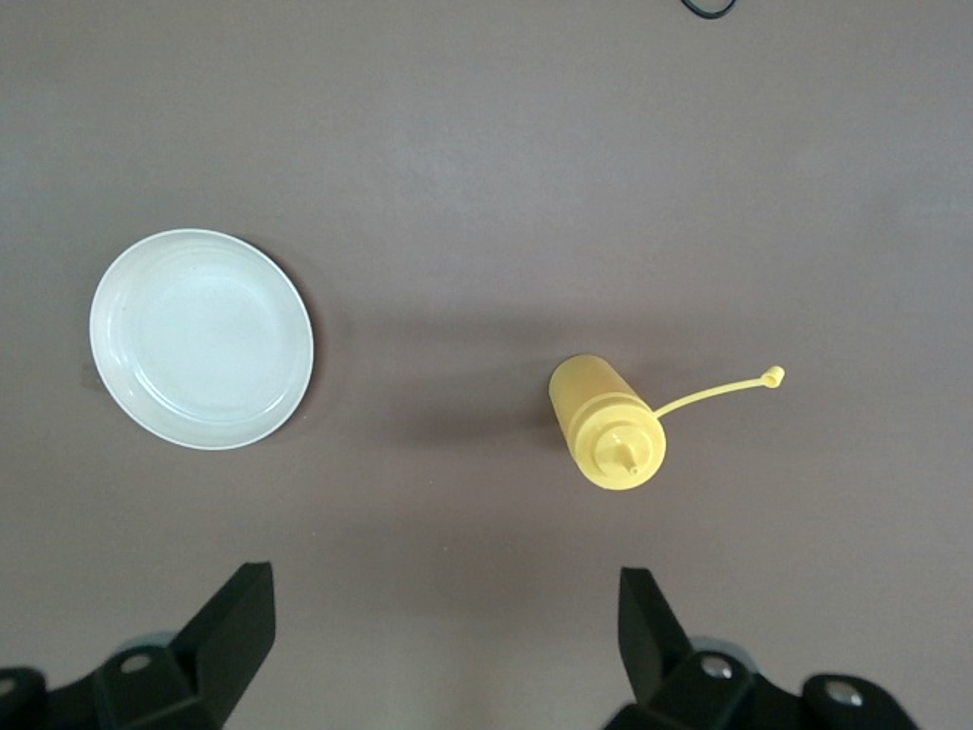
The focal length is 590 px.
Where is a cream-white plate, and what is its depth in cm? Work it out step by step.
Location: (201, 327)
Edge pixels: (91, 339), (312, 339)
Span in the image = 312 - 91 = 221 px
Real span ~ 19.7 cm
Depth = focal length * real span / span in the image = 590 * 19.7 / 221 = 52.6 cm
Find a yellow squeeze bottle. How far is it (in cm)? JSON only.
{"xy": [613, 432], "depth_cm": 38.6}
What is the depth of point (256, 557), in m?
0.593
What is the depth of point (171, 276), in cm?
52.1
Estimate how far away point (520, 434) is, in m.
0.564
